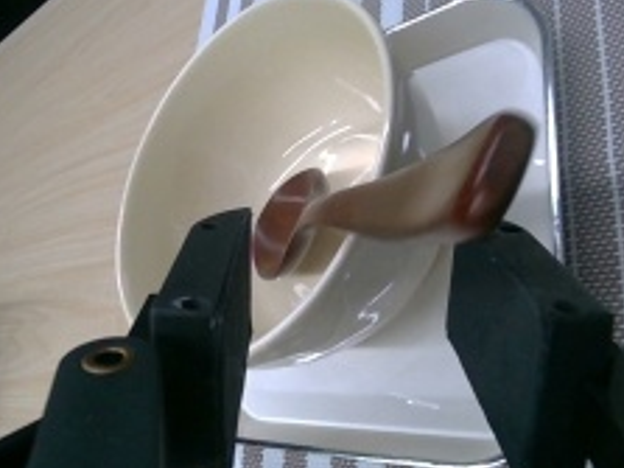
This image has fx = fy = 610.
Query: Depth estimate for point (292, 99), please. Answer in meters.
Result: 0.226 meters
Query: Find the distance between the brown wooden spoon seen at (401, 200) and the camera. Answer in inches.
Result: 3.4 inches
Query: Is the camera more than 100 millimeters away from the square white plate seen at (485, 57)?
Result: Yep
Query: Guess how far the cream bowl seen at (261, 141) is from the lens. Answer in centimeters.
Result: 23.5 centimeters
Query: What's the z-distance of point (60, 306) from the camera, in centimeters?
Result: 38.7 centimeters
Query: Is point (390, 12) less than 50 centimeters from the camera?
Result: Yep
